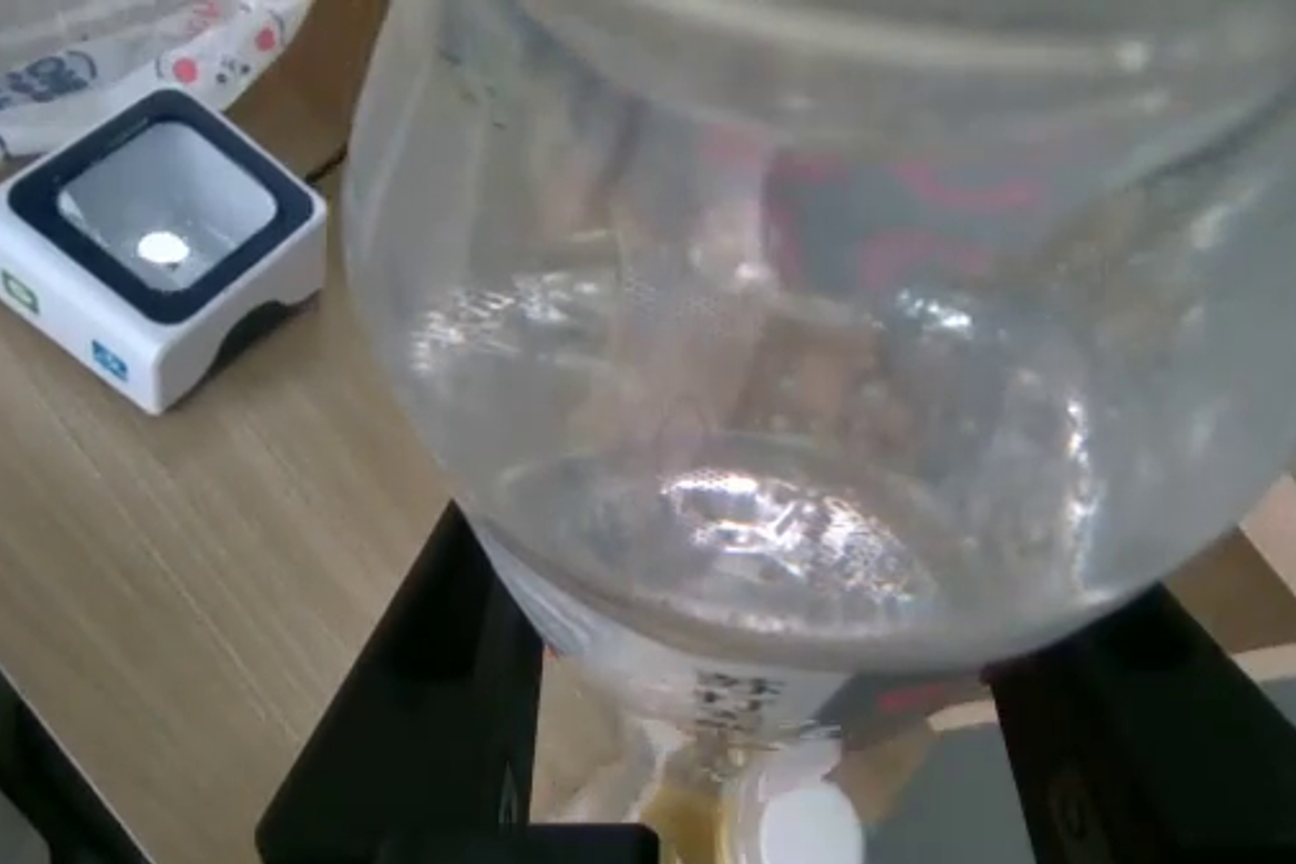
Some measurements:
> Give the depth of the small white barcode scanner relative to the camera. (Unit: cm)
35
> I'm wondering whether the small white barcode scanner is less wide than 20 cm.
Yep.
